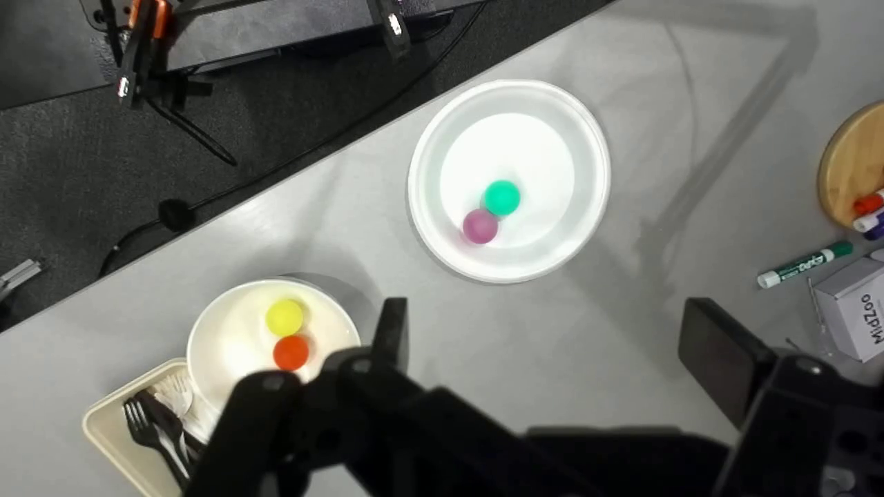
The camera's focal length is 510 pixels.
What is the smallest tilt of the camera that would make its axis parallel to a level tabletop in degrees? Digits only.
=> 73
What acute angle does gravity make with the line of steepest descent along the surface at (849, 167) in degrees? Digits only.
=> 88
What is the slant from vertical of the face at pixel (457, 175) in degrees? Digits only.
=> 88
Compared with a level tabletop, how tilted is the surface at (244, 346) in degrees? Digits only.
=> 22
